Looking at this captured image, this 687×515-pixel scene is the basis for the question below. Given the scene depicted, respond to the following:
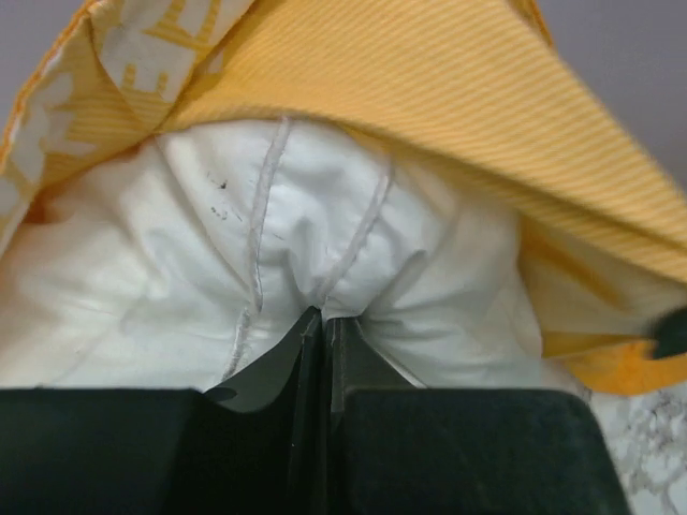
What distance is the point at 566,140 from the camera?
10.3 centimetres

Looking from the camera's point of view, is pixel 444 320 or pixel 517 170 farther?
pixel 444 320

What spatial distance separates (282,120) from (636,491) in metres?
0.477

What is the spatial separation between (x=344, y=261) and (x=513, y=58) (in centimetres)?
6.8

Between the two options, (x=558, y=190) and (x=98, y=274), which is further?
(x=98, y=274)

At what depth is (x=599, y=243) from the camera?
0.106 m

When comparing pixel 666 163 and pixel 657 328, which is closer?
pixel 657 328

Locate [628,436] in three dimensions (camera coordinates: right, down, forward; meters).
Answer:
(0.282, 0.173, 0.417)

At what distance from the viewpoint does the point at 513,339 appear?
0.487ft

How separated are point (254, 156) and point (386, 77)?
42mm

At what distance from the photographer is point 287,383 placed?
7.9 centimetres

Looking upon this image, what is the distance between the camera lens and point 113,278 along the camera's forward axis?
5.47 inches

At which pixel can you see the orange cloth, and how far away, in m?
[451,96], 0.108 m

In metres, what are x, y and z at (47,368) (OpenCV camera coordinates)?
(-0.099, 0.035, 0.137)

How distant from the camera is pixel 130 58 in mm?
115

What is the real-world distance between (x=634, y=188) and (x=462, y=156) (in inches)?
1.63

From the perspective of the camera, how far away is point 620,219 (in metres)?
0.100

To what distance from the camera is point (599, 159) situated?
101mm

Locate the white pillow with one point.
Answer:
(216,246)
